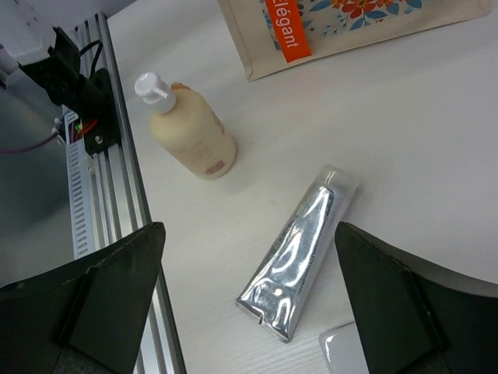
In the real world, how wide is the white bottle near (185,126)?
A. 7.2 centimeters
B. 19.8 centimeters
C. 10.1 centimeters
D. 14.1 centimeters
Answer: A.
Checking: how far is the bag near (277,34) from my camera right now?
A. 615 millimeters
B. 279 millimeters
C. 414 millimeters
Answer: C.
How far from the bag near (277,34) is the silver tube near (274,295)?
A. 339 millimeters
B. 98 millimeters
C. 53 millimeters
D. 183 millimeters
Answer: A.
